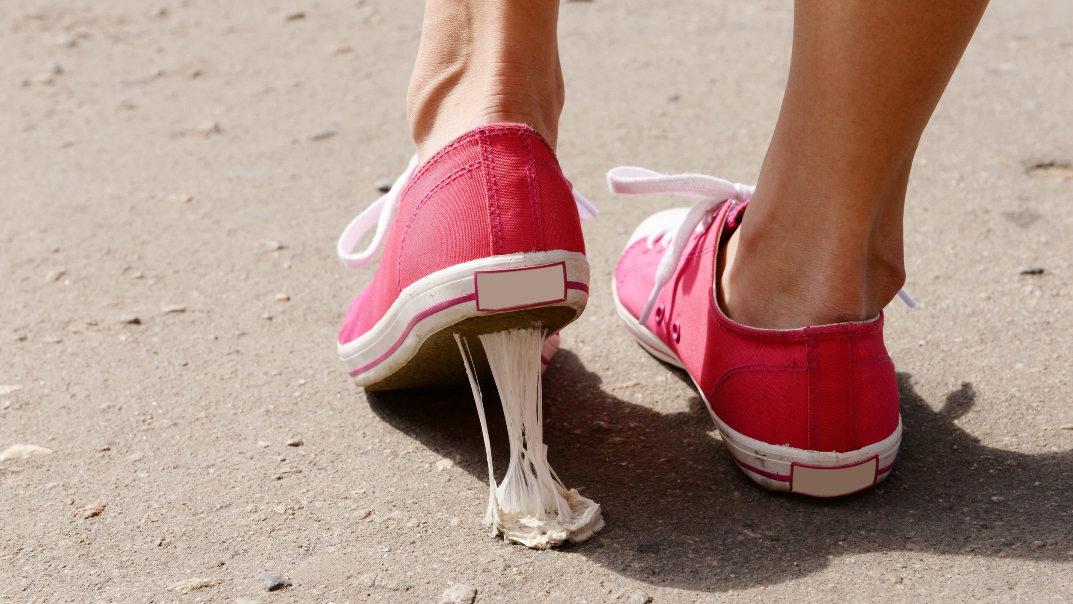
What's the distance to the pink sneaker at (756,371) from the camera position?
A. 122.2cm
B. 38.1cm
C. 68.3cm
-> C
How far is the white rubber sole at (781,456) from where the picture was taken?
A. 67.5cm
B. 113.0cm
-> A
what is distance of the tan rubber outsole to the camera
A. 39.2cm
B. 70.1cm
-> B
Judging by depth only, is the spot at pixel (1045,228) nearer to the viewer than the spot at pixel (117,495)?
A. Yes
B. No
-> B
